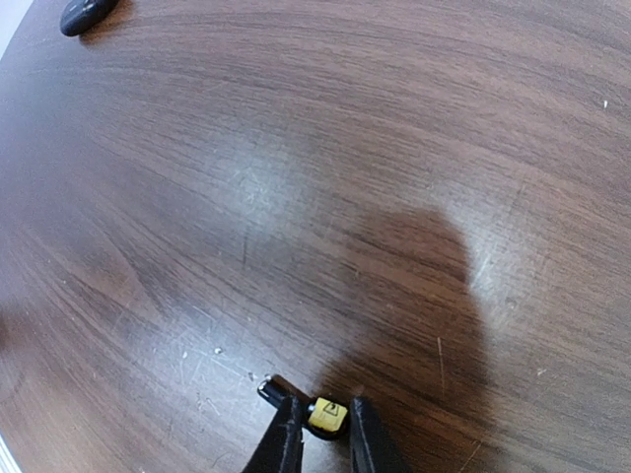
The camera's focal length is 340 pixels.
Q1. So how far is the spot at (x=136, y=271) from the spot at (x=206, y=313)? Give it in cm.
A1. 4.3 cm

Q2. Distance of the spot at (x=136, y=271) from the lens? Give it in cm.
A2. 13.1 cm

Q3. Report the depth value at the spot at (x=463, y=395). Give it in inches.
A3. 3.3 in

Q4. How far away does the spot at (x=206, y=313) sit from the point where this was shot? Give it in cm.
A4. 11.6 cm

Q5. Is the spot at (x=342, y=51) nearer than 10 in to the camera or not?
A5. yes

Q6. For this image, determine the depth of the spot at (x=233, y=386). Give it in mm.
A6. 109 mm

